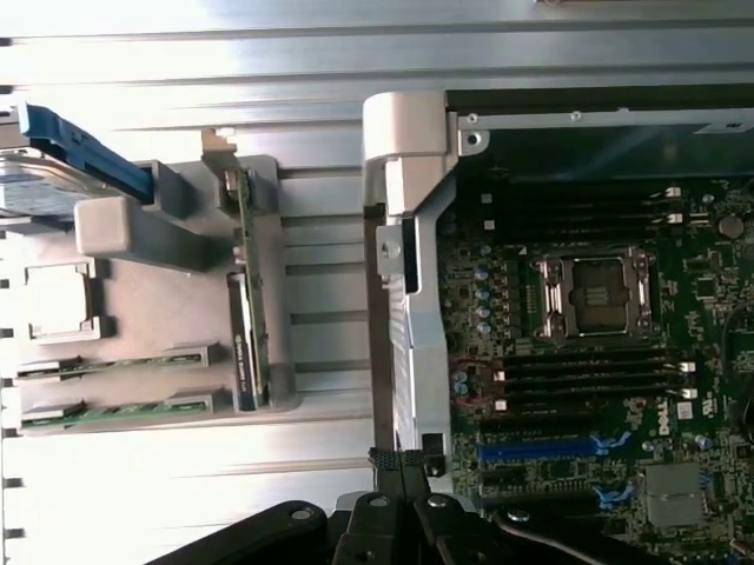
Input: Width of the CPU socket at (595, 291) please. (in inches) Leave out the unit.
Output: 3.3
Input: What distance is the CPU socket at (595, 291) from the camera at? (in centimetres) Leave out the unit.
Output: 36.5
